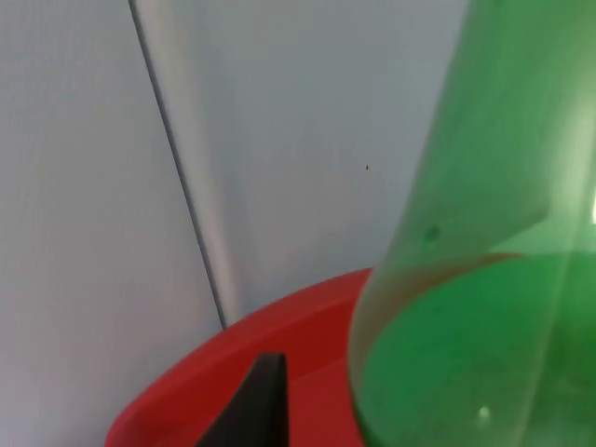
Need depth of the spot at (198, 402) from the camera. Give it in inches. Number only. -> 11.0
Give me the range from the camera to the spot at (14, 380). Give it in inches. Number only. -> 10.0
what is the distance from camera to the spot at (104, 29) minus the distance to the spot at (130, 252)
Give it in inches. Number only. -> -1.6
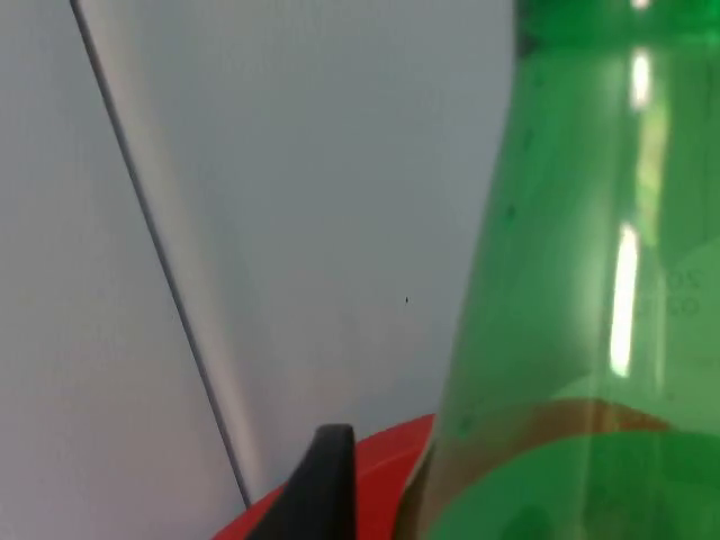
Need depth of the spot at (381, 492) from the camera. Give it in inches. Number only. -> 12.3
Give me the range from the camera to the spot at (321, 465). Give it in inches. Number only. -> 3.9
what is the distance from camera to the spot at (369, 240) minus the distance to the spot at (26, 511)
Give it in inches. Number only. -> 2.9
